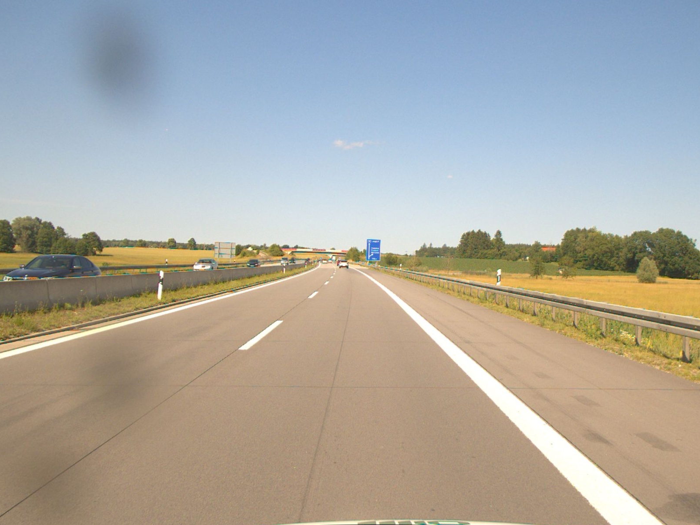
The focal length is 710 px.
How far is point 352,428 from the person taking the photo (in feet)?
21.6

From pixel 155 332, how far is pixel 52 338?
2.07m

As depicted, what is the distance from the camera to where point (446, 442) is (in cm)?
602

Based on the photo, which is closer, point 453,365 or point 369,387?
point 369,387

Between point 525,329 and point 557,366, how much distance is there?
5.97 metres

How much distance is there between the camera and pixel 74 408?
24.1 feet

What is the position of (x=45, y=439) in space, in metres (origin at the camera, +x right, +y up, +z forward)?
(-2.62, -1.45, 6.19)

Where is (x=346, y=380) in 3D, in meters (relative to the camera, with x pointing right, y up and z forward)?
(-0.05, -1.46, 9.18)

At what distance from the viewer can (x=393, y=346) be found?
12.9m

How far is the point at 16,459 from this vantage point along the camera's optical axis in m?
5.54

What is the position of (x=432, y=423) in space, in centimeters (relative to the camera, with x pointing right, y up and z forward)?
(78, -146, 671)

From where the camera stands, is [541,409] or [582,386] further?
[582,386]

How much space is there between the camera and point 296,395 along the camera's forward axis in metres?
8.09

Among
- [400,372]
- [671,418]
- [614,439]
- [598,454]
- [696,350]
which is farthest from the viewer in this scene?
[696,350]

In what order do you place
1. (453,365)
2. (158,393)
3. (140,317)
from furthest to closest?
(140,317) → (453,365) → (158,393)

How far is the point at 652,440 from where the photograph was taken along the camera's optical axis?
6.11 meters

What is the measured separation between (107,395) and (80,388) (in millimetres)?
541

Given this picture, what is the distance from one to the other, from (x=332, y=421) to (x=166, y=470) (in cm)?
188

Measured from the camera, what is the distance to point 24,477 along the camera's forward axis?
4998mm

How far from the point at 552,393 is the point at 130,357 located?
6.68 meters

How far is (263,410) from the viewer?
23.7ft

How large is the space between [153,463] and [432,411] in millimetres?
2967
